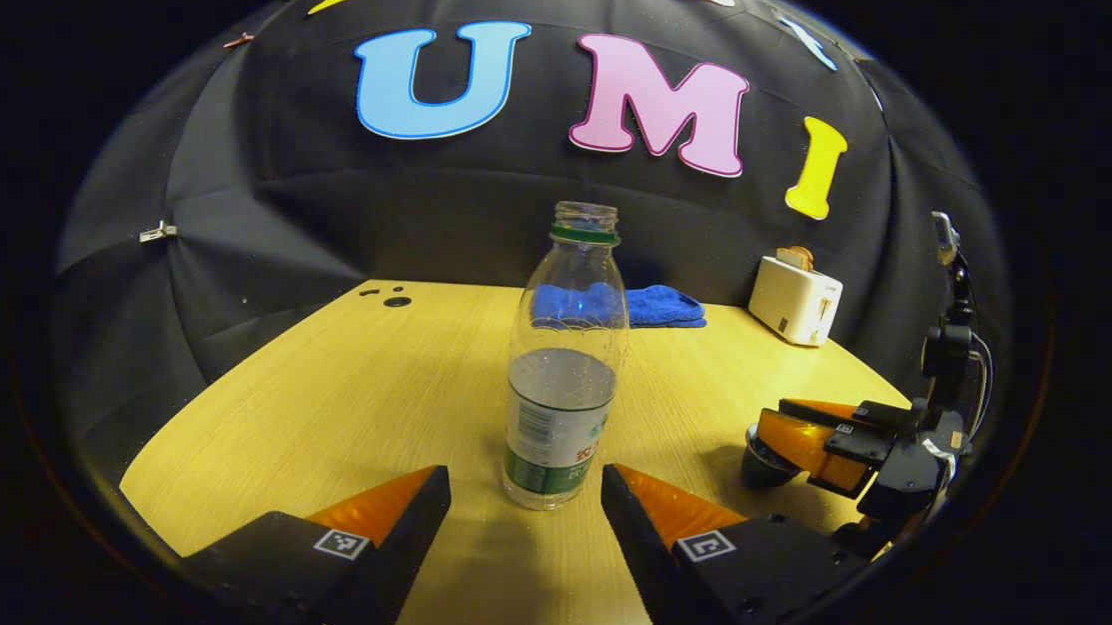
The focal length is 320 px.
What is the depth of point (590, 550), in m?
0.17
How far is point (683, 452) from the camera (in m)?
0.25
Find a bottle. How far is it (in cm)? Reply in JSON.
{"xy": [571, 317], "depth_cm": 14.2}
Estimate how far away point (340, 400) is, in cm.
29.6
